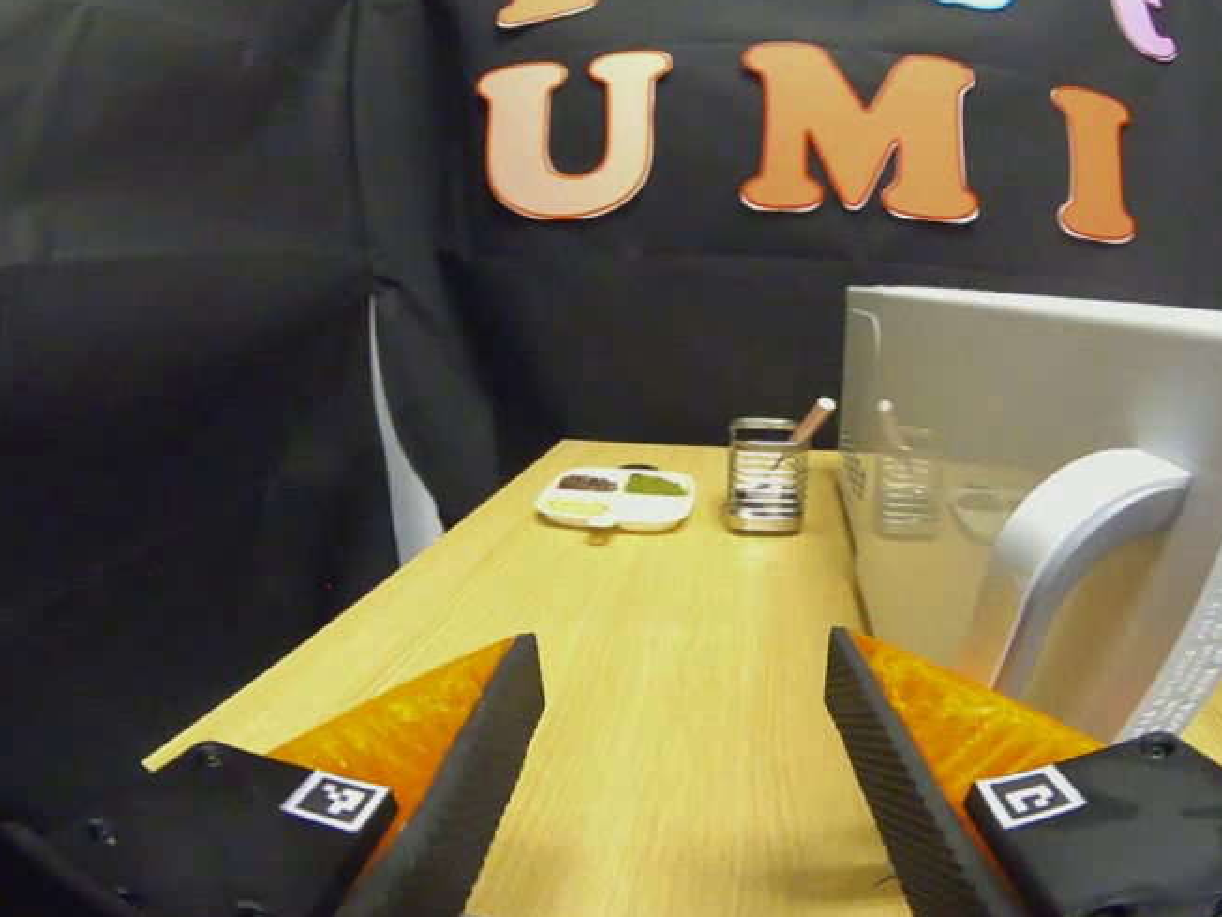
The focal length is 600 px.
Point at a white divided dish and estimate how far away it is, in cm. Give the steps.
Position in the image: (626, 509)
Edge pixels: (539, 496), (694, 501)
Size in the image = sqrt((694 - 539)**2 + (501 - 496)**2) = 155 px
Real size ~ 17.2 cm
Distance = focal length * real size / size in the image = 600 * 17.2 / 155 = 66.6 cm
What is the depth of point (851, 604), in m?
0.426
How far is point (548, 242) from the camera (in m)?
0.926
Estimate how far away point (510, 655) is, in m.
0.132
